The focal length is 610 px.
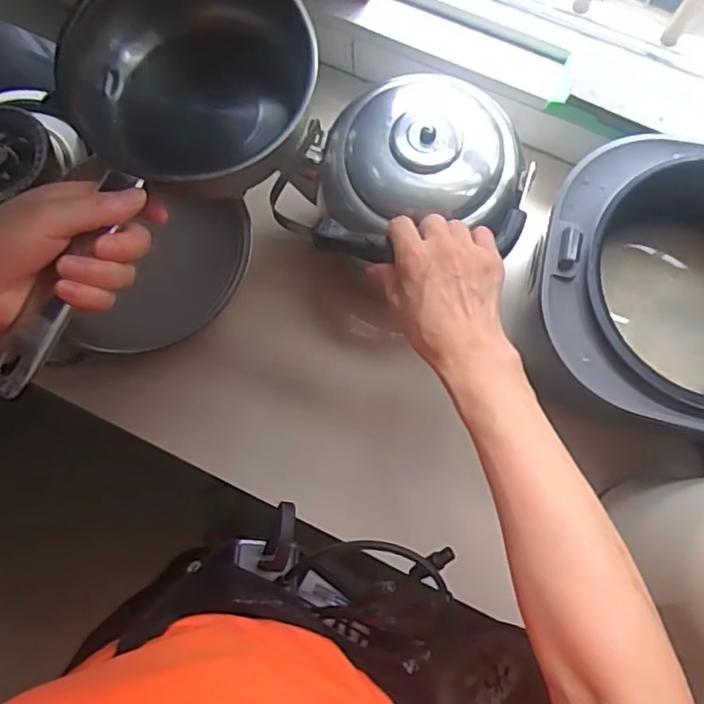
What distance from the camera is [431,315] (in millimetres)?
393

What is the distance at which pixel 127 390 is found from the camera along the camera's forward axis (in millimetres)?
587

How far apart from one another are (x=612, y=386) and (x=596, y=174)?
0.584ft

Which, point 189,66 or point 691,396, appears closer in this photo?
point 189,66

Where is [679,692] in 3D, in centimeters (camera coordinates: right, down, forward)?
(16.4, 17.0, 31.2)

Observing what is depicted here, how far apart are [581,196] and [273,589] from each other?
39.1cm

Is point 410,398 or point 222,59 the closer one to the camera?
point 222,59

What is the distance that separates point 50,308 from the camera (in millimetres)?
343

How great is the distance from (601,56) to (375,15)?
9.00 inches

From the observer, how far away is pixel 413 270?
0.40 m

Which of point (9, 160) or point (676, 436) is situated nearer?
point (676, 436)

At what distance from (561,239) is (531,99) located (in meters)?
0.20

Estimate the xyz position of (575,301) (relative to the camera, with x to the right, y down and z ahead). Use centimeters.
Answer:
(17.5, -4.0, 47.3)

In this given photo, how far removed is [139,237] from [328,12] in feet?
1.31

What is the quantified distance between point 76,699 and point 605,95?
591 mm

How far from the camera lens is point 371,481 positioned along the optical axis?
637 mm

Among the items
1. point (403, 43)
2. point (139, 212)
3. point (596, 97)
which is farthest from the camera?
point (403, 43)

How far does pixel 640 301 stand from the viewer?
22.48 inches

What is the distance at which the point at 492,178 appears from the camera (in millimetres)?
497

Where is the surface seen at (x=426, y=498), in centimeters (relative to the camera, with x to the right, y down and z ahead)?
(7.9, 15.4, 64.9)

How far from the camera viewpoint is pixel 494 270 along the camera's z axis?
411 mm

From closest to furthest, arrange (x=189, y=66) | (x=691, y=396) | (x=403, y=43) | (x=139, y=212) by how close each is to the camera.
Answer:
1. (x=139, y=212)
2. (x=189, y=66)
3. (x=691, y=396)
4. (x=403, y=43)

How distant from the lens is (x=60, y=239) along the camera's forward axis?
1.058 feet
